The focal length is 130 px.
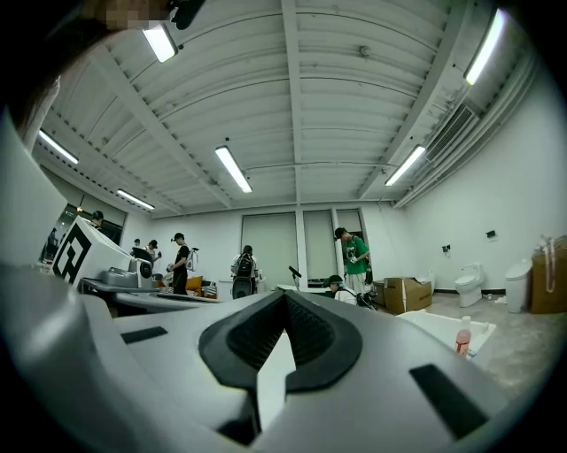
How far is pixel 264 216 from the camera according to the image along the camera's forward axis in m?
3.945

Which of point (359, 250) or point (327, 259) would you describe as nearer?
point (359, 250)

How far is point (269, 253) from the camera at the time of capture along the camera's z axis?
3.615 m

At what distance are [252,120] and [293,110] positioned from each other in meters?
0.616

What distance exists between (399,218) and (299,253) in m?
3.268

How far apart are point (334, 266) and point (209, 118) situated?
13.260 ft

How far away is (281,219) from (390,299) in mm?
3309

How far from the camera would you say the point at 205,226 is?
3.927 metres

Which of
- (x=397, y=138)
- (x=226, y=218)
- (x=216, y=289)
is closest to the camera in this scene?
(x=397, y=138)

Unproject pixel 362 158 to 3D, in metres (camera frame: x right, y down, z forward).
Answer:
(1.549, -1.339, 2.293)

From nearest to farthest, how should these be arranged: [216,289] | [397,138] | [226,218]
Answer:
[397,138] → [216,289] → [226,218]

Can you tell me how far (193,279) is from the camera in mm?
3239

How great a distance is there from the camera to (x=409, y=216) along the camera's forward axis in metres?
3.157

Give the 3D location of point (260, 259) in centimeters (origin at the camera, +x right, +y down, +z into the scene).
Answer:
(-69.7, 94.4, 359.1)

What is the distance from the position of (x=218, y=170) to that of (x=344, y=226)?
11.591ft

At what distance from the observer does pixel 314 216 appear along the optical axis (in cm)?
383.4

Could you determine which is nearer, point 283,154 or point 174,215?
point 283,154

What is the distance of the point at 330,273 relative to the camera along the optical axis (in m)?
3.334

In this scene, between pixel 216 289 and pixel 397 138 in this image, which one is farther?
pixel 216 289

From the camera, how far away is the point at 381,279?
9.651ft

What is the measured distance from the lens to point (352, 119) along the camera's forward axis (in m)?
1.529

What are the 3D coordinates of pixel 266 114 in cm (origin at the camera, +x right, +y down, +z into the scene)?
(-25.9, -151.2, 150.0)

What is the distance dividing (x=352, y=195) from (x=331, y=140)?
6.644ft
